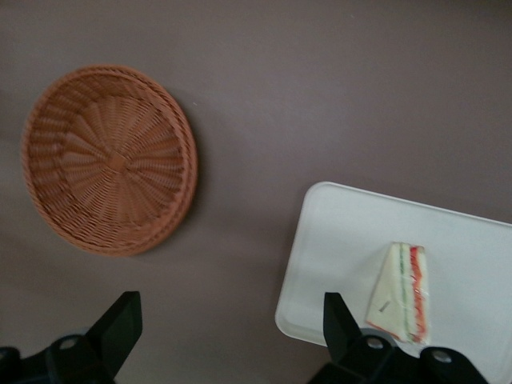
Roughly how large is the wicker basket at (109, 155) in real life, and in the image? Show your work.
Actual span ≈ 28.7 cm
Opposite edges: (109, 66), (109, 254)
Span in pixels = 254 - 66 = 188 px
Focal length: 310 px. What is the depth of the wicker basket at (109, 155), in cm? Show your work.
Depth = focal length * actual span / span in pixels = 310 * 28.7 / 188 = 47.3 cm
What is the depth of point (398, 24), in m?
0.45
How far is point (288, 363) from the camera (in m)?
0.53
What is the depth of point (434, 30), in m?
0.44
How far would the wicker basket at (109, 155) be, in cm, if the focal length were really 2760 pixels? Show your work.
Depth = focal length * actual span / span in pixels = 2760 * 28.7 / 188 = 421.3 cm
